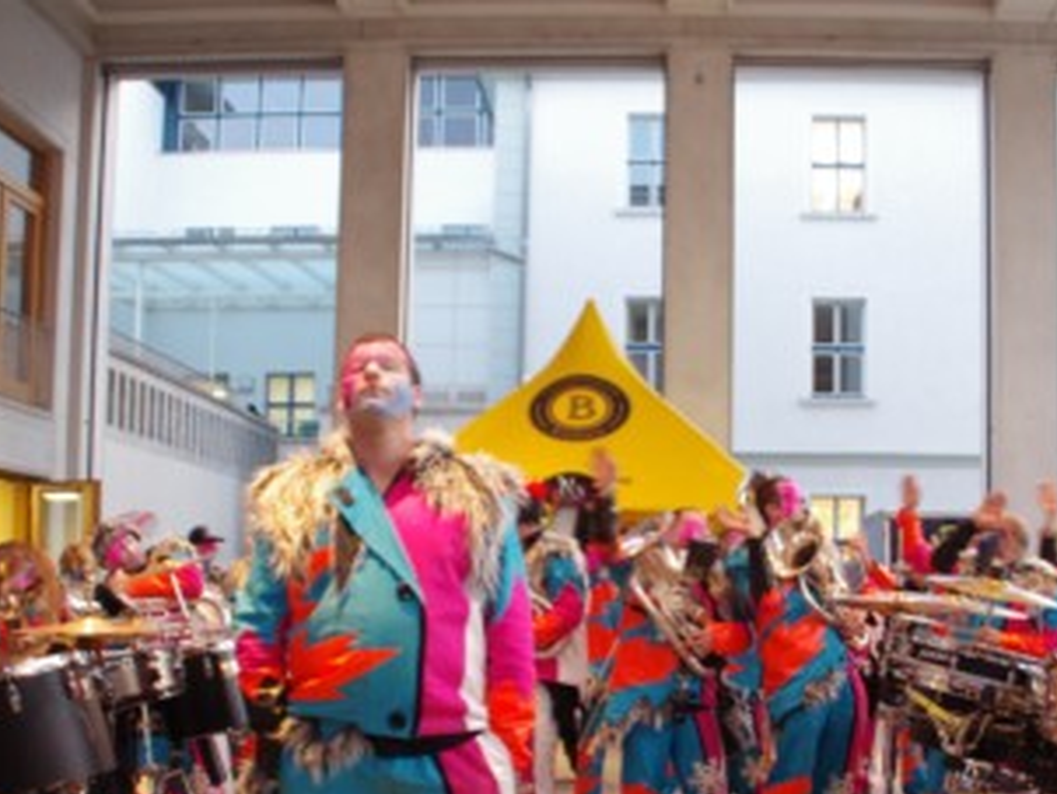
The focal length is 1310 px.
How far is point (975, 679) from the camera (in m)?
3.030
